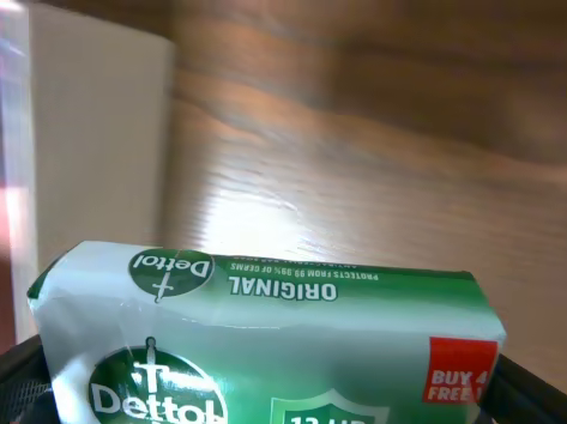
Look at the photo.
the soap gripper-relative location ... right by 0.1 in, up by 1.0 in, back by 0.9 in
